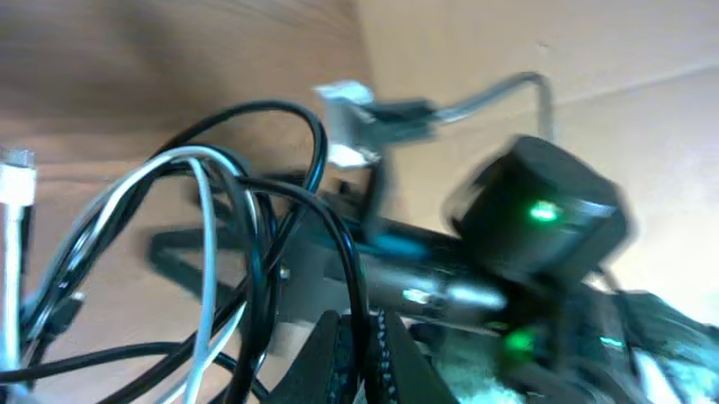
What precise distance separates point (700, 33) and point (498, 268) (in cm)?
70.3

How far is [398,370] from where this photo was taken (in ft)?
0.211

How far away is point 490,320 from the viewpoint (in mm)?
205

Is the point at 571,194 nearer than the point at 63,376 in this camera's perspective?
Yes

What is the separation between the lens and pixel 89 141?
323 millimetres

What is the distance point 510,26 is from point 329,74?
0.366m

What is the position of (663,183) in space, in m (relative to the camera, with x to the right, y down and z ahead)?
(0.557, -0.035, 0.668)

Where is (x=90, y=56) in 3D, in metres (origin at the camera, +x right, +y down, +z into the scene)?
(-0.251, -0.135, 0.333)

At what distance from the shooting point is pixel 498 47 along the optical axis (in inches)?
28.62

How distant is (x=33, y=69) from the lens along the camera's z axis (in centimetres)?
29.5

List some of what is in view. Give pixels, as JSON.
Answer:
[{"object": "white cable", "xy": [208, 235]}, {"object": "black cable", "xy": [344, 239]}]

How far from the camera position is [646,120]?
2.146 ft

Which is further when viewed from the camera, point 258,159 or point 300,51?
point 300,51

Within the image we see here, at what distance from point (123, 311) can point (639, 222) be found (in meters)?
0.843

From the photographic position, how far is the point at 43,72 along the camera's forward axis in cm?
30.0

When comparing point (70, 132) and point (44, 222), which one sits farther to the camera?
point (70, 132)

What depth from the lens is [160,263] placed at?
6.55 inches

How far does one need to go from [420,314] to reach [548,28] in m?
0.694
